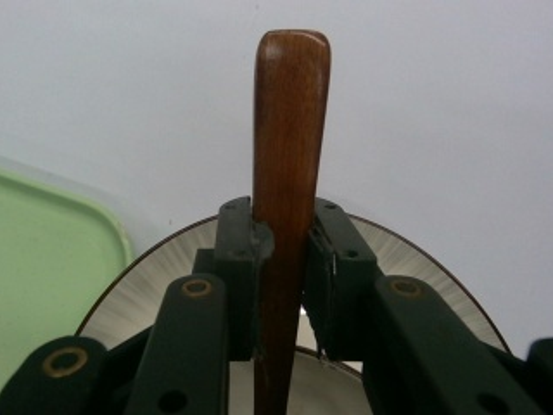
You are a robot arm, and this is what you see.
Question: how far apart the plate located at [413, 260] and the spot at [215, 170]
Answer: 104 millimetres.

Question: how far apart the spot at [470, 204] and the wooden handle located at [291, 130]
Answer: 163 millimetres.

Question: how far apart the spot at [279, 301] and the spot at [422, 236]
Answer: 128 millimetres.

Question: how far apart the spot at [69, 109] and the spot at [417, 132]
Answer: 192 millimetres.

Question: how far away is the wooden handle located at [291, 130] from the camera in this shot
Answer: 80 millimetres.

